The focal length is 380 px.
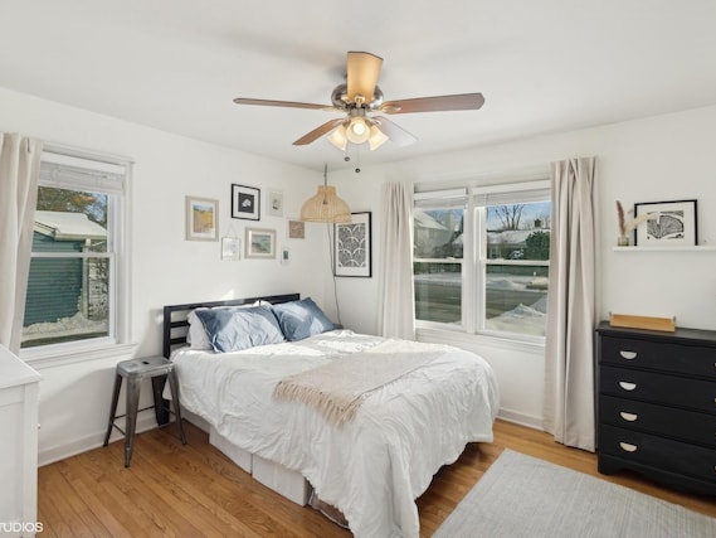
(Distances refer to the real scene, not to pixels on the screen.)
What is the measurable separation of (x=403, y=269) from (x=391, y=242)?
0.31 meters

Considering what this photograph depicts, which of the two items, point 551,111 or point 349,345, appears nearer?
point 551,111

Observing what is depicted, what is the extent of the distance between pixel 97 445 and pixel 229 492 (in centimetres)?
127

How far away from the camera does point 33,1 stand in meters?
1.55

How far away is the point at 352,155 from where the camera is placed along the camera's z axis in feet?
13.1

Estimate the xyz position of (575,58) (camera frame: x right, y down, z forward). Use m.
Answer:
(1.14, -1.11, 2.05)

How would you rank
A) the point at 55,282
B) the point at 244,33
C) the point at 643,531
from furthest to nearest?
the point at 55,282 > the point at 643,531 > the point at 244,33

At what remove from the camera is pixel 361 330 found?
14.6 feet

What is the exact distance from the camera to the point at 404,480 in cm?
183

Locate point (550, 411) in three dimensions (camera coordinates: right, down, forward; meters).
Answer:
(1.60, 1.18, 3.23)

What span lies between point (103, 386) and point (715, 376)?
13.6ft

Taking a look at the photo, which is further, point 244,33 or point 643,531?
point 643,531

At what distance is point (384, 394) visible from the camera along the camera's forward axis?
2139mm

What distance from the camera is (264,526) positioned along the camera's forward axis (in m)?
2.06

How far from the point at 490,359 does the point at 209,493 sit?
2.57 m

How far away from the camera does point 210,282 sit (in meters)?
3.55

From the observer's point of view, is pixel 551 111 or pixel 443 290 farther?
pixel 443 290

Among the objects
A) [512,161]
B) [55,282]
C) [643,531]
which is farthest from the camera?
[512,161]

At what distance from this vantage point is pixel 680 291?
2.83m

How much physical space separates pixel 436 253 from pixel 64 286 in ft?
10.8

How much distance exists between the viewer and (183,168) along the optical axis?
3298 mm

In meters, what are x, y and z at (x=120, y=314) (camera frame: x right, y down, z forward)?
(-1.92, 0.36, 2.98)

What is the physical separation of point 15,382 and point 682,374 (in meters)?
3.56
